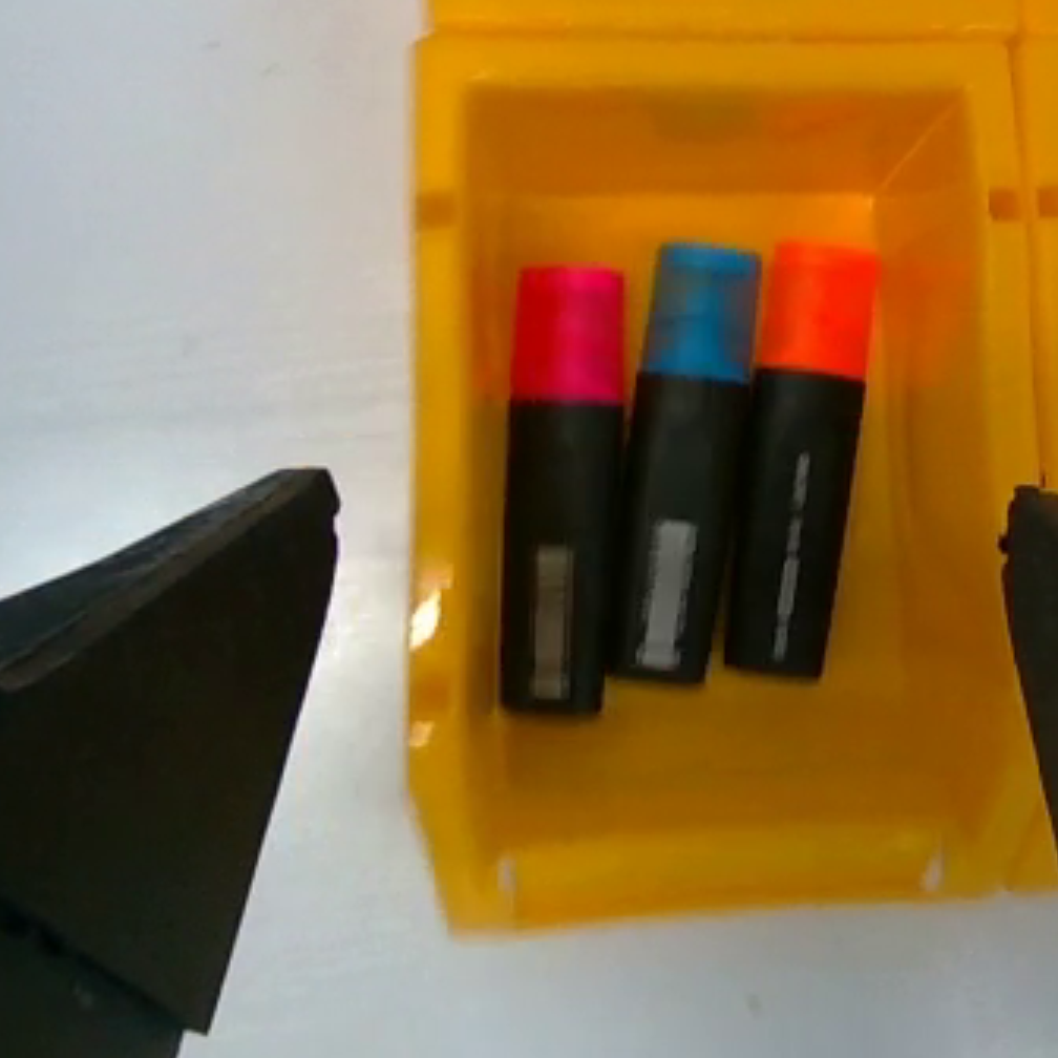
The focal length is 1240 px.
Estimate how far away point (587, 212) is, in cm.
31.1
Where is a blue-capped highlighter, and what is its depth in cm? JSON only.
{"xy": [688, 426], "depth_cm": 29.1}
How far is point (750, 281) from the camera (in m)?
0.301
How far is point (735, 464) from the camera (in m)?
0.294
